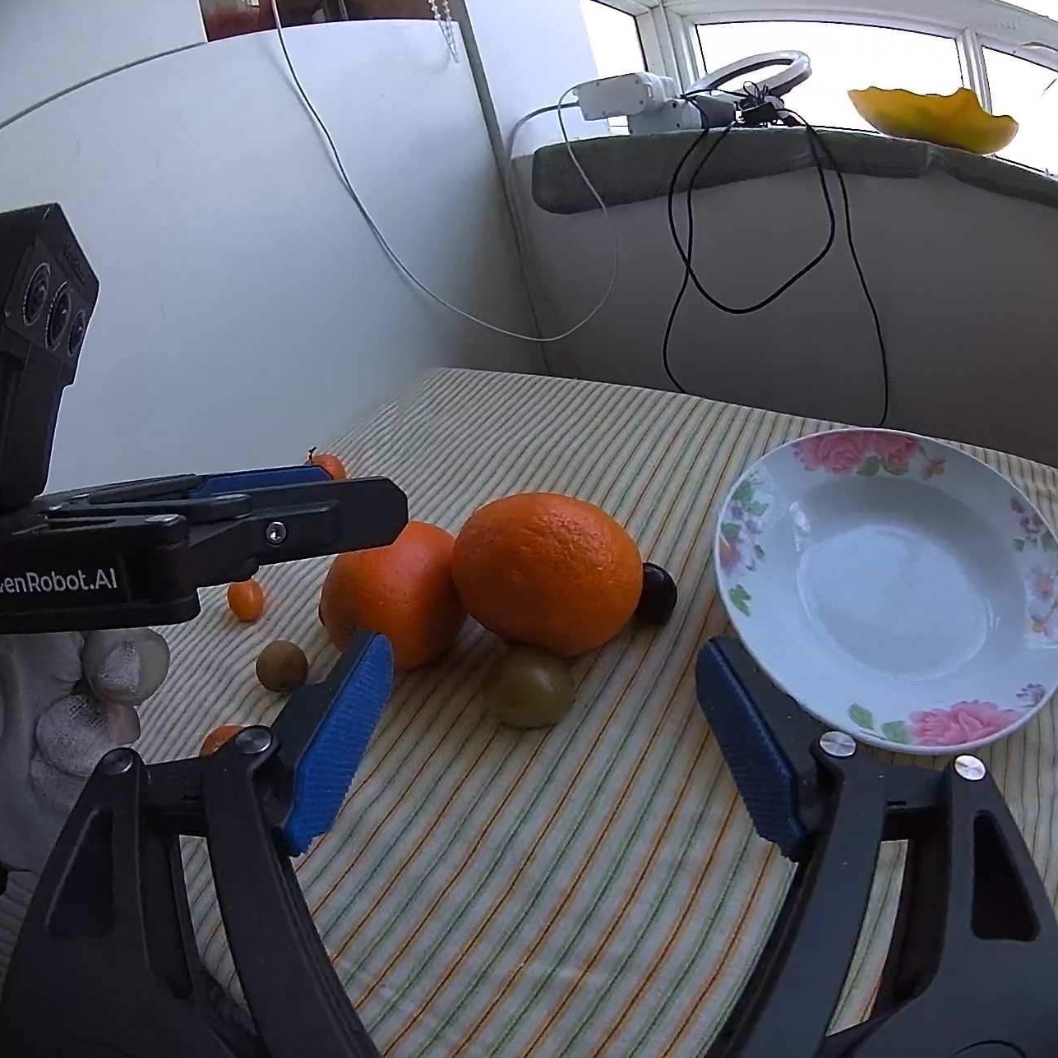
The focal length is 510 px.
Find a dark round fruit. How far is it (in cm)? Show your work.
Location: (657, 603)
Endpoints: (652, 624), (662, 568)
Apparent span = √((662 − 652)² + (624 − 568)²) = 57 px
Actual span ≈ 2.4 cm
Distance = focal length × actual span / apparent span = 510 × 2.4 / 57 = 21.5 cm
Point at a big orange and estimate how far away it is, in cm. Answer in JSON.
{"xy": [547, 570], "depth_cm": 17.0}
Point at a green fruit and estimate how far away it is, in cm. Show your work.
Location: (529, 685)
Endpoints: (489, 672), (571, 706)
Apparent span = √((571 − 489)² + (706 − 672)²) = 89 px
Actual span ≈ 3.3 cm
Distance = focal length × actual span / apparent span = 510 × 3.3 / 89 = 18.9 cm
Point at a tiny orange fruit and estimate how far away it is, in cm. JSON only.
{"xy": [246, 596], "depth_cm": 26.1}
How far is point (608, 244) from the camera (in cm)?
49.0
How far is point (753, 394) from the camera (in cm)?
50.9
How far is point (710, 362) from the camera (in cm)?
51.5
